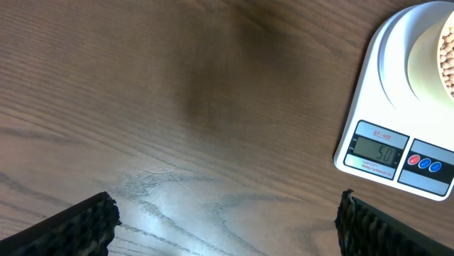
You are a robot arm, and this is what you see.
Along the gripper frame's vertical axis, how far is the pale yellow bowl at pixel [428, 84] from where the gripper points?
0.010m up
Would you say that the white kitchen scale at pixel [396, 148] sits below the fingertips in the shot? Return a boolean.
false
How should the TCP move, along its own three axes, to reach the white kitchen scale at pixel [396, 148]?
0.195m to the right; 0.066m down; 0.158m forward
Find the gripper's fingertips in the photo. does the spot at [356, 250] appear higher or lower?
lower
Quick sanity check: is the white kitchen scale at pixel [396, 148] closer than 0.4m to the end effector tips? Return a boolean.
true
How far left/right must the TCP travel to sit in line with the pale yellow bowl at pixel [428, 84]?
0.201m to the right
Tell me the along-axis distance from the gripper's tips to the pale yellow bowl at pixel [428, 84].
0.155m
